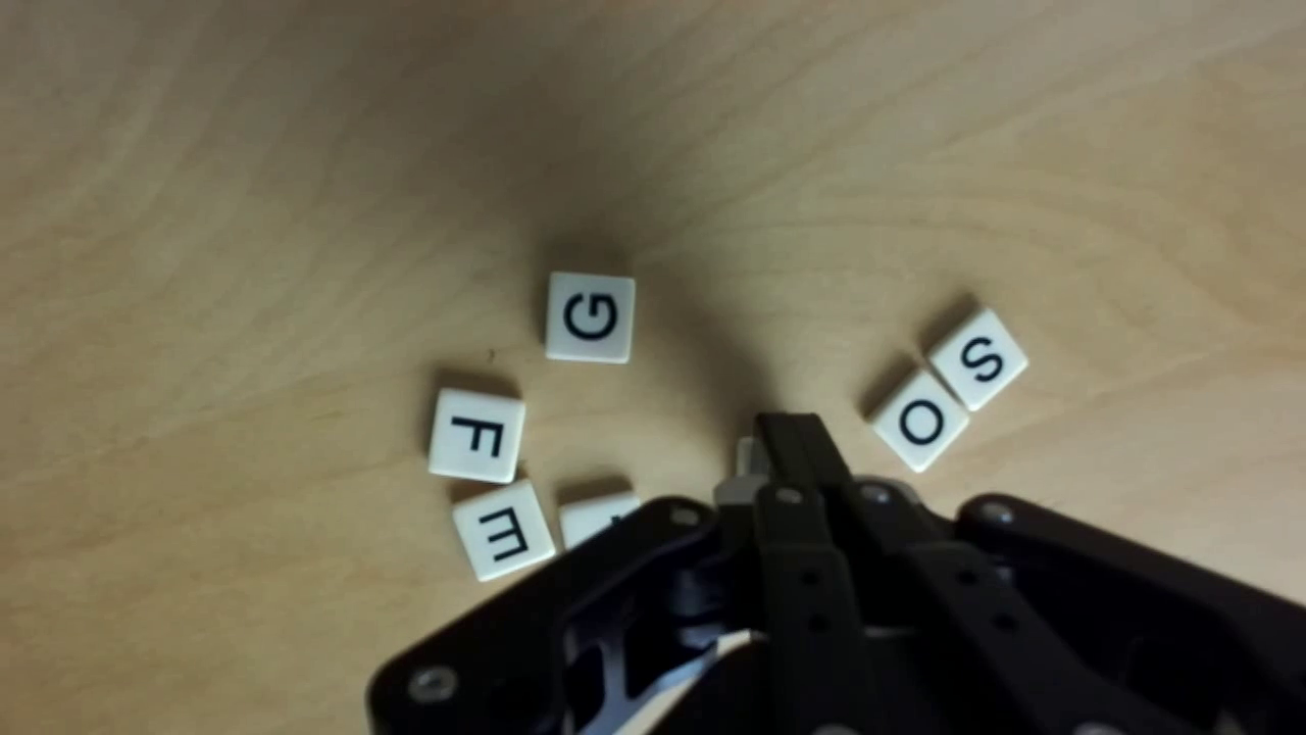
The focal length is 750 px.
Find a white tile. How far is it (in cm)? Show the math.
Pixel: (976, 358)
Opposite edges: (949, 385), (1010, 334)
Size in the image = √((1010 − 949)² + (385 − 334)²) = 80 px
Physical size ≈ 1.9 cm
Distance from the camera = focal length × physical size / size in the image = 750 × 1.9 / 80 = 17.8 cm
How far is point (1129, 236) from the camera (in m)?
0.182
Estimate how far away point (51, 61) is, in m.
0.144
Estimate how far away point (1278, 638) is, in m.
0.092
